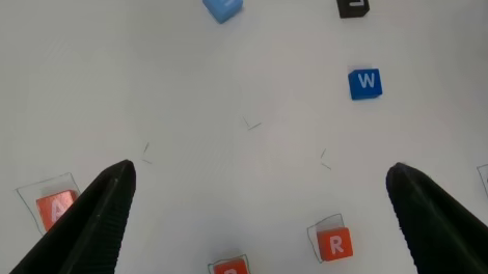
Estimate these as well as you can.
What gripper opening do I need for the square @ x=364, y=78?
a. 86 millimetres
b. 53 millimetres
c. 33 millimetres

c

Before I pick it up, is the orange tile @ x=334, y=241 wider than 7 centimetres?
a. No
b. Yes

a

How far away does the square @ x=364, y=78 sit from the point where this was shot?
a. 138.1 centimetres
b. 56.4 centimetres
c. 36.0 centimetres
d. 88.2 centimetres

c

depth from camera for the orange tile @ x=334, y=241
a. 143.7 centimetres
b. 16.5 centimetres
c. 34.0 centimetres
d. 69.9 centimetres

c

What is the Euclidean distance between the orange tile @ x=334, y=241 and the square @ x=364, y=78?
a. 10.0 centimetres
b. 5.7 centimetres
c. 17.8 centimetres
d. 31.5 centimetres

c

